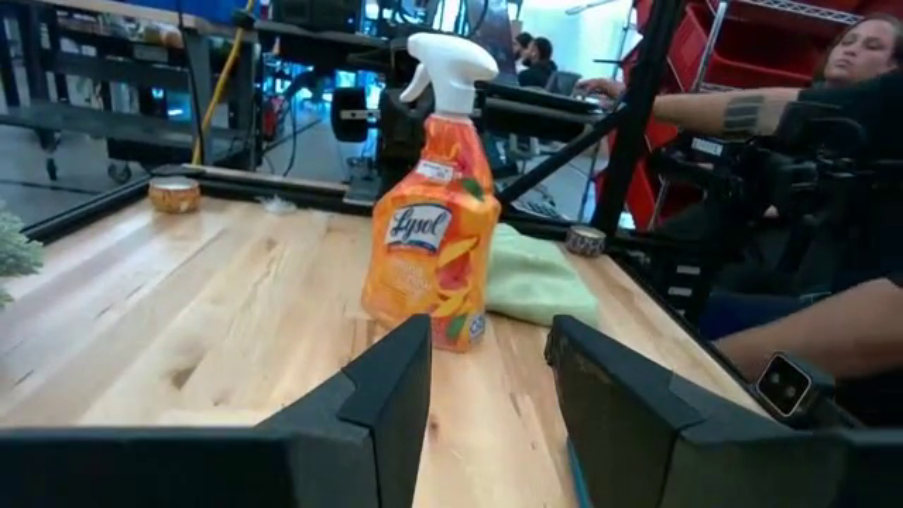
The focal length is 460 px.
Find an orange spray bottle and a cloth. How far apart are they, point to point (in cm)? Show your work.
Orange spray bottle: at (438, 212), depth ≈ 38.6 cm
Cloth: at (538, 289), depth ≈ 52.6 cm
Offset in the image plane ≈ 13.3 cm
Depth offset = 52.6 - 38.6 = 14.0 cm
Distance = √(offset in the image plane² + depth offset²) = √(13.3² + 14.0²) = 19.3 cm
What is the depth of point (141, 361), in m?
0.342
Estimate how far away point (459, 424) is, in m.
0.339
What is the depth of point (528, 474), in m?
0.304
